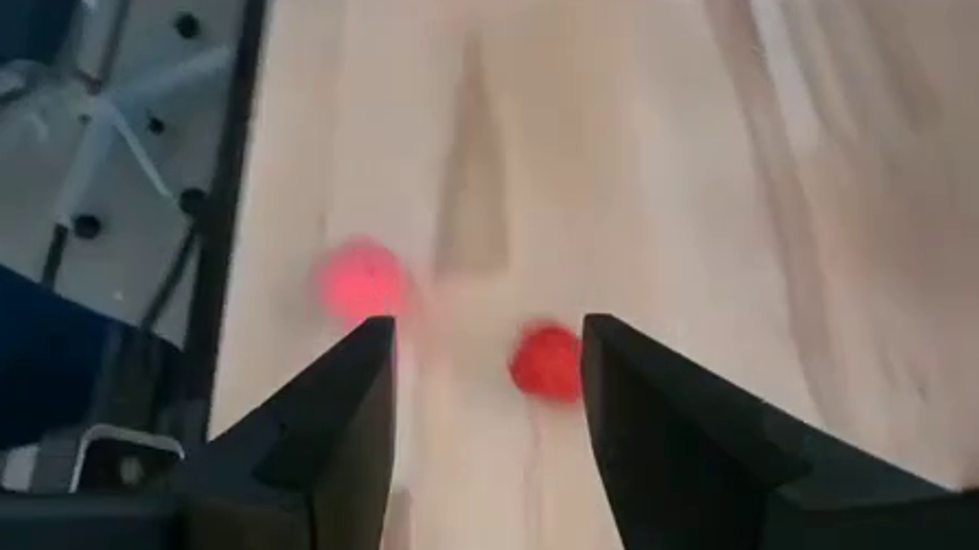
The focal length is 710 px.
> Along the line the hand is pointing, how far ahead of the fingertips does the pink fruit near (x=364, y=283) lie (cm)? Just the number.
13.3
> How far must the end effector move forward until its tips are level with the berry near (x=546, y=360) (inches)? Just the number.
3.4
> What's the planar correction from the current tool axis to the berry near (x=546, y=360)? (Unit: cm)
right by 2.2 and down by 5.5
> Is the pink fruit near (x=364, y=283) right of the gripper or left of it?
left
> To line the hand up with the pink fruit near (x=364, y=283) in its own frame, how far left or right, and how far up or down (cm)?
left by 3.5 and down by 5.4
